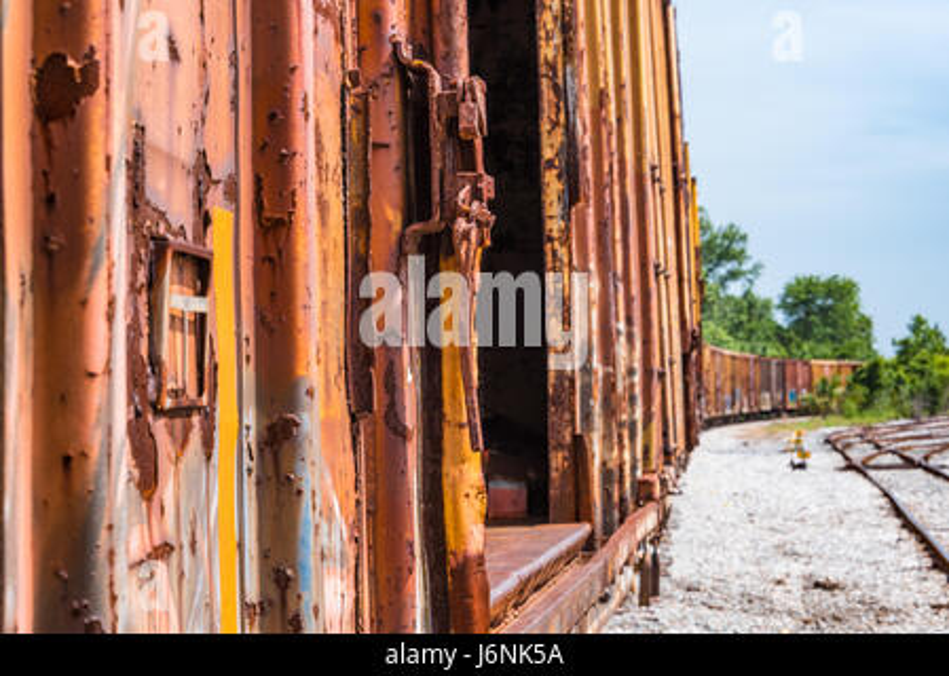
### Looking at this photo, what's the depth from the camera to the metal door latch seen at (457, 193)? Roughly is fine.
338 cm

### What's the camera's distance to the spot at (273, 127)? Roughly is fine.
310 cm

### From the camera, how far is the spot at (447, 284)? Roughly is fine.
340 cm

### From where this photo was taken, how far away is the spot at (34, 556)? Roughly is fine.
279 cm

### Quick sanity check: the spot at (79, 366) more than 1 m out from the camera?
Yes

